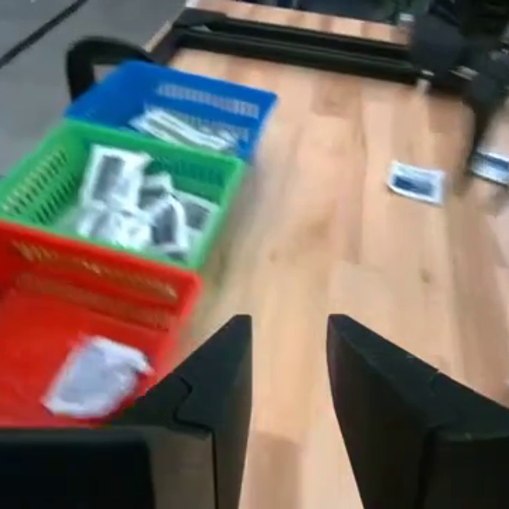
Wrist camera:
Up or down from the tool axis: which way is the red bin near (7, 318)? It's down.
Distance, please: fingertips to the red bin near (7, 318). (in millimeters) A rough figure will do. Looks like 255 mm.
